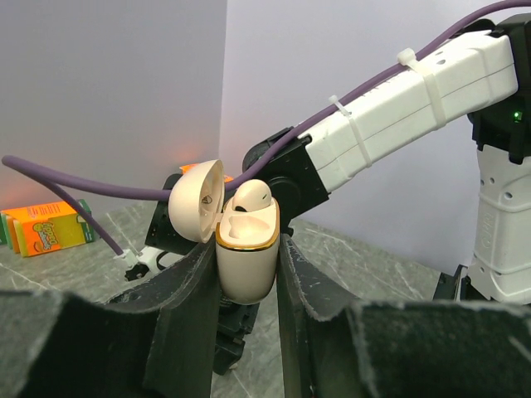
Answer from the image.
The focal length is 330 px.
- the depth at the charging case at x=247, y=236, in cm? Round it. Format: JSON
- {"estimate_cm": 11}
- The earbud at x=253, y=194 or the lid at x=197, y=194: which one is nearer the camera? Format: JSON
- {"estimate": "lid"}
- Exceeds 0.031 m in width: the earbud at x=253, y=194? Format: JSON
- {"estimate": false}
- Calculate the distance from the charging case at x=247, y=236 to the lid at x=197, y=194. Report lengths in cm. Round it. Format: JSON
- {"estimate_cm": 2}
